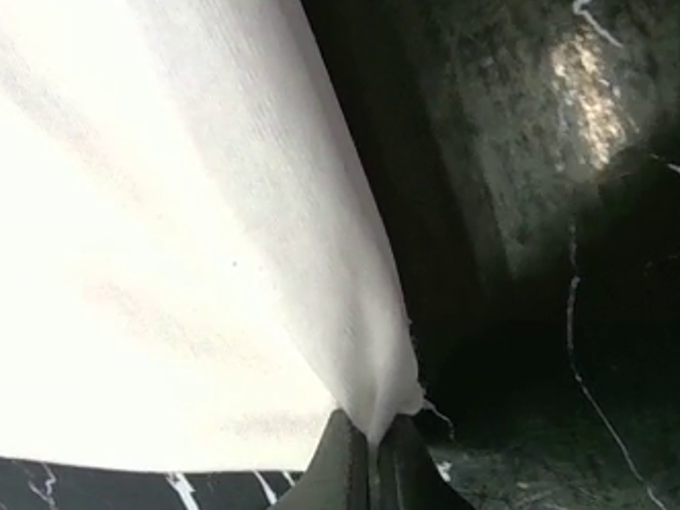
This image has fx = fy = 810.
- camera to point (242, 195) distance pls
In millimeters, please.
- 132 millimeters
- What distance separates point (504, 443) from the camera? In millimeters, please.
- 136 millimeters
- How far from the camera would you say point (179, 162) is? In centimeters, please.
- 13.8 centimeters
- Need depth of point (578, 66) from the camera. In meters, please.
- 0.101 meters
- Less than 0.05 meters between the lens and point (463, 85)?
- no
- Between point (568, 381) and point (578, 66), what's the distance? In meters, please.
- 0.049 meters
